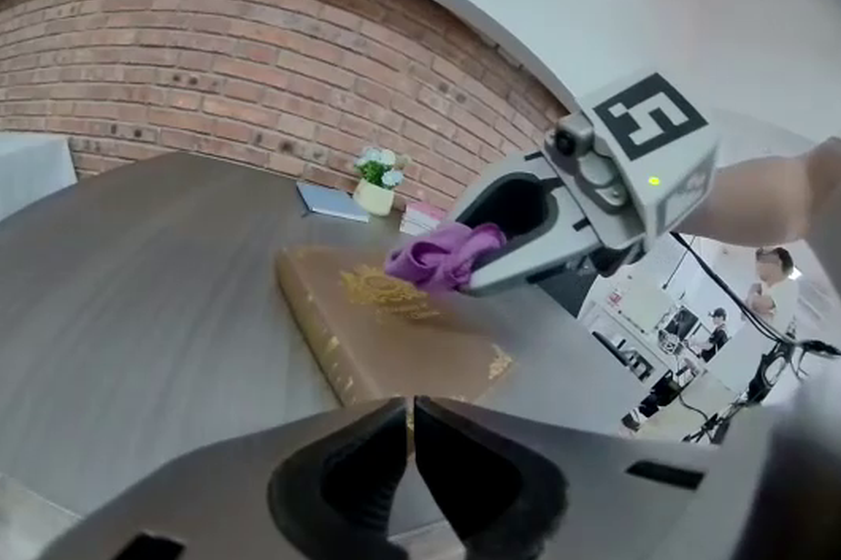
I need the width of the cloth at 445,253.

About 4.6 centimetres.

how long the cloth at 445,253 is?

8.0 centimetres.

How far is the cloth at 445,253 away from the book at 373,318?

Around 7.8 centimetres.

